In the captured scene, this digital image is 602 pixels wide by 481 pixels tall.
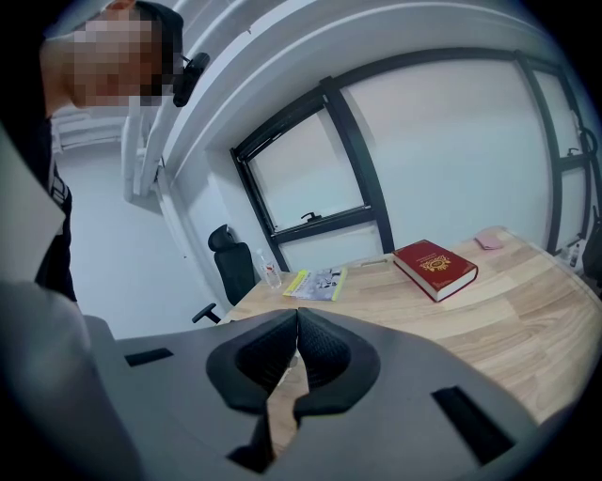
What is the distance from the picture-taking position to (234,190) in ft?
3.571

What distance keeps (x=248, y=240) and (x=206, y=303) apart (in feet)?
3.382

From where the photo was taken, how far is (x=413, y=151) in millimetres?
639

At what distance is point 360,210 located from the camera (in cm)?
87.9

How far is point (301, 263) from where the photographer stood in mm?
1315

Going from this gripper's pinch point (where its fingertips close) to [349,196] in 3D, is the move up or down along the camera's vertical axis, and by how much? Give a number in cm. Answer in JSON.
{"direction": "up", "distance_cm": 33.6}

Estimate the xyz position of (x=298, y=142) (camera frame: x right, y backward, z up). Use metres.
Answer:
(0.003, -0.917, 0.697)

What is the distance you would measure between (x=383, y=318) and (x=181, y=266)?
177.0 centimetres

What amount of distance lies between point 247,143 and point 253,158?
0.452ft

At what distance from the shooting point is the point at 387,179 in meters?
0.772

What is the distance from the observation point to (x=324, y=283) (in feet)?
1.952

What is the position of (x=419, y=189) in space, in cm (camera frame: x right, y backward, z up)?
(76.2, -69.8, 30.2)

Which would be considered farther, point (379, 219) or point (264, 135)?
point (264, 135)

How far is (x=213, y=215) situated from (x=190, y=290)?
906 millimetres

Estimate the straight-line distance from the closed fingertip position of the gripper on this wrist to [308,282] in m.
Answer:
0.573

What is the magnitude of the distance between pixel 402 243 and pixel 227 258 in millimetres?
1346

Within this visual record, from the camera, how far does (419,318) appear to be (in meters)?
0.270

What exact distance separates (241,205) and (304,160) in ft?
2.033

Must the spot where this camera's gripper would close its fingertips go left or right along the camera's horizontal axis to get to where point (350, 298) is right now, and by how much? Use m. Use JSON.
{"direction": "right", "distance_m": 0.193}

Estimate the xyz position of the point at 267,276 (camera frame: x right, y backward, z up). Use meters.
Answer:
(-0.161, -0.717, -0.206)

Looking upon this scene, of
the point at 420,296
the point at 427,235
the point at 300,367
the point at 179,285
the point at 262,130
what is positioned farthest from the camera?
the point at 179,285

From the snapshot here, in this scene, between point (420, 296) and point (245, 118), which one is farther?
point (245, 118)

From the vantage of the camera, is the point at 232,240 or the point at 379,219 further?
the point at 232,240

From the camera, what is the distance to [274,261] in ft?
4.276

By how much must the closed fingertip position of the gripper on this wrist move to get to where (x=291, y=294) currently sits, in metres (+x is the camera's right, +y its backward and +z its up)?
(-0.025, -0.504, -0.205)

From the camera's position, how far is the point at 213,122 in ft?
2.519

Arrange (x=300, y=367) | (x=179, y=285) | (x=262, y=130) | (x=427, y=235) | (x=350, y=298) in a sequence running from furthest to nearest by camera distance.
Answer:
(x=179, y=285), (x=262, y=130), (x=427, y=235), (x=350, y=298), (x=300, y=367)
